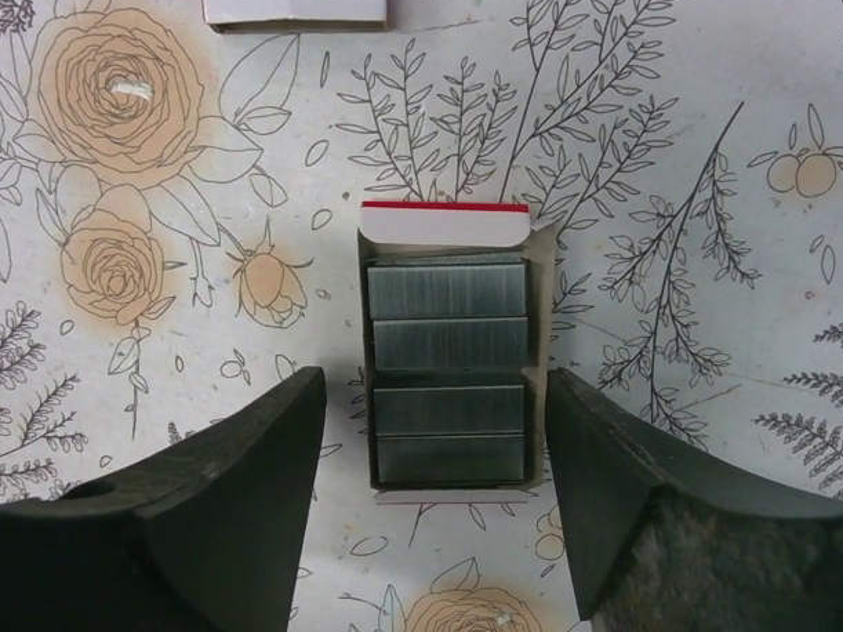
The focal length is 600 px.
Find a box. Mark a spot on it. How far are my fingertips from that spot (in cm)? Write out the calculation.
Where the fingertips would meet: at (432, 381), depth ~ 14.9 cm
Box: at (257, 0), depth ~ 12.2 cm
Ahead = object depth - fingertip depth = 12.2 - 14.9 = -2.7 cm
Right of the fingertips ~ -3.6 cm
Down from the fingertips ~ -8.1 cm
Total distance = sqrt(ahead**2 + right**2 + down**2) = sqrt((-2.7)**2 + (-3.6)**2 + (-8.1)**2) = 9.3 cm
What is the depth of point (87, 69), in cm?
13.7
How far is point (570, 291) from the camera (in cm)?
14.7
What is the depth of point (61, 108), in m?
0.139
